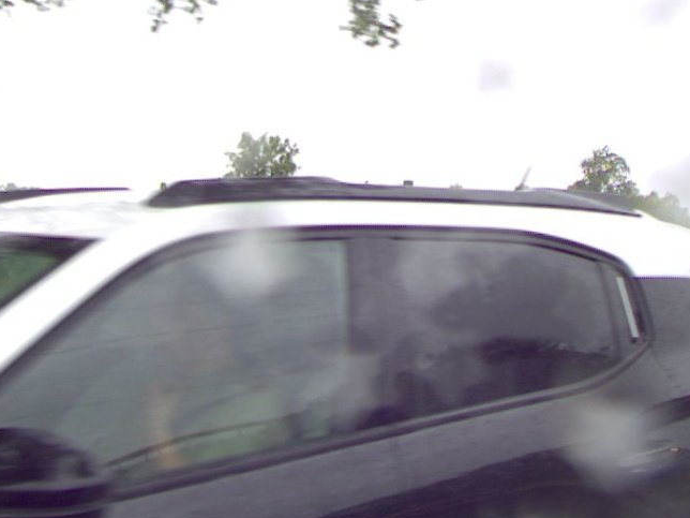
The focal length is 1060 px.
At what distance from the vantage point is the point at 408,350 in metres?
3.58

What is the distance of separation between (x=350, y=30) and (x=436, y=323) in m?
7.30

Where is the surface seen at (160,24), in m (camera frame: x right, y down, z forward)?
(-2.25, -2.74, 12.84)

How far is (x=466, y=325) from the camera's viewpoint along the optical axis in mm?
3371

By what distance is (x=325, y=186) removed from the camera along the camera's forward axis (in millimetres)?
2316

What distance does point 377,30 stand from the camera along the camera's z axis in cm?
1146

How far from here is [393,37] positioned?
11049 mm

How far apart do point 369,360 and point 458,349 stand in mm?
446

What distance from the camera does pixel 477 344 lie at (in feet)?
11.0

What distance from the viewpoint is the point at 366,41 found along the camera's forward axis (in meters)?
10.5

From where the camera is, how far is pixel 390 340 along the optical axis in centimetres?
386

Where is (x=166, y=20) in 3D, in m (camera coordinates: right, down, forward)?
(-2.05, -2.62, 12.09)

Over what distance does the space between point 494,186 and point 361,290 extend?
1.47ft

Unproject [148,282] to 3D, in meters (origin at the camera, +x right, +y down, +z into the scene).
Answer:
(-0.40, 0.05, 2.12)

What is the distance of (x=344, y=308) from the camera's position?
242 cm
